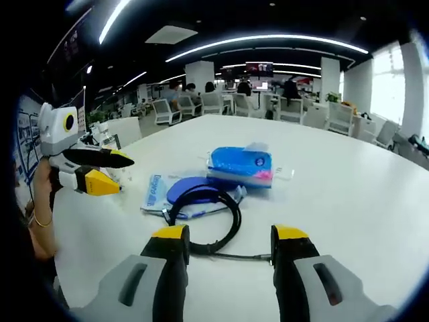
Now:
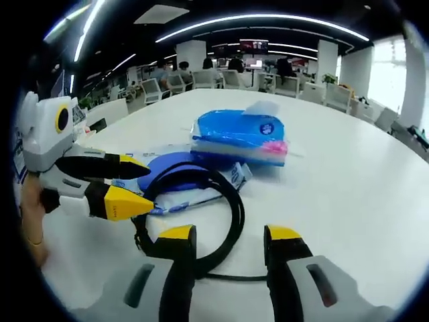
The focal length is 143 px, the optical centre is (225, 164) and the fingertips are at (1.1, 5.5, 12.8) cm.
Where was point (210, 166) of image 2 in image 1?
[219, 187]
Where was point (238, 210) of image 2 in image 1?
[237, 217]
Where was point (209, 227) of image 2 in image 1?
[217, 227]
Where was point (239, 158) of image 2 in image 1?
[240, 183]
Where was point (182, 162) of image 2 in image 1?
[200, 184]
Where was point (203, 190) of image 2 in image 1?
[215, 203]
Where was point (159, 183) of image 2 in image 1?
[183, 198]
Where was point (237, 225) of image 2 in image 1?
[235, 225]
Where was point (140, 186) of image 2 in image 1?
[169, 199]
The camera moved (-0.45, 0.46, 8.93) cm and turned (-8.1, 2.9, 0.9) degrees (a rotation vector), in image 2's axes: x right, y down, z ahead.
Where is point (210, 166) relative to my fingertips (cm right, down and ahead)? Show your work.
Match in image 1: (219, 187)
Lens distortion: small
With the camera's turn undone = (219, 187) rotated by (8.1, -2.9, -0.9) degrees = (212, 167)
Disparity in x = 212 − 210 = 2 px, too small to triangulate
Estimated depth ≈ 20.3 cm
Right of the camera = (x − centre x) × depth / focal length = (210 − 225) × 20.3 / 143 = -2.1 cm
Down from the camera = (y − centre y) × depth / focal length = (166 − 164) × 20.3 / 143 = 0.3 cm
Offset = (right, down, depth) − fingertips = (-2.1, 0.3, 20.3) − (1.1, 5.5, 12.8) = (-3.2, -5.2, 7.5) cm
Is that point where the fingertips would close? no
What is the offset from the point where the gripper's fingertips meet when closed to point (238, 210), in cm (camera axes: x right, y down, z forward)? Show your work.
Match in image 1: (237, 217)
Lens distortion: too large to triangulate
Estimated depth ≈ 14.3 cm
Right of the camera ≈ 1.3 cm
Down from the camera ≈ 4.9 cm
Offset = (right, down, depth) − fingertips = (1.3, 4.9, 14.3) − (1.1, 5.5, 12.8) = (0.2, -0.6, 1.5) cm
Is that point where the fingertips would close? no
